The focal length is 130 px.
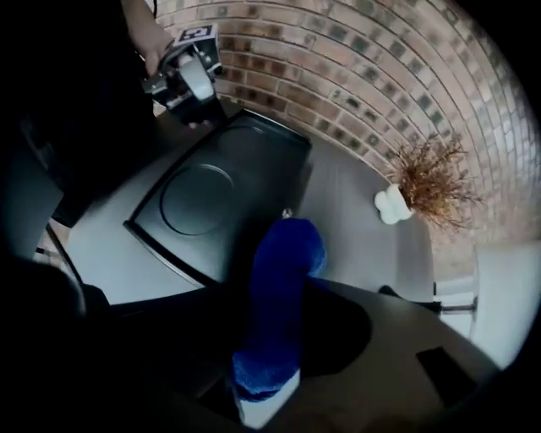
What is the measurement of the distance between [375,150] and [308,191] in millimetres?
421

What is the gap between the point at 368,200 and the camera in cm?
30.1

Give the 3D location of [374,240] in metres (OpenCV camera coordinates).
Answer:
(0.252, 0.064, 0.256)

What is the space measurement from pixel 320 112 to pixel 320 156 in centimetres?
22.4

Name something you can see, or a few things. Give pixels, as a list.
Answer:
- blue cloth [283, 288]

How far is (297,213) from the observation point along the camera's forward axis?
0.762 feet

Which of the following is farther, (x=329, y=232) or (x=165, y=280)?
(x=329, y=232)

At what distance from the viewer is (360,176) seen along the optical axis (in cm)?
33.2

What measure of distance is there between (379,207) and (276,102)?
0.495 meters

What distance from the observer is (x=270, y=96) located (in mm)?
374

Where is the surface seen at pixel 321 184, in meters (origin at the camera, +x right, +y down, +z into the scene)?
(0.115, -0.067, 0.274)

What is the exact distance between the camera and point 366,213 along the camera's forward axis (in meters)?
0.280

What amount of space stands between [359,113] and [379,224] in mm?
373

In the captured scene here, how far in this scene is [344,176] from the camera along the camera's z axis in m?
0.309

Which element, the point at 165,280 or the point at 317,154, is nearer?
the point at 165,280

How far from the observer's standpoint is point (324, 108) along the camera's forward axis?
0.353 m

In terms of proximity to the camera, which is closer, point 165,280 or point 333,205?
point 165,280

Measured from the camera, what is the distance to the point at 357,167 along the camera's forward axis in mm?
347
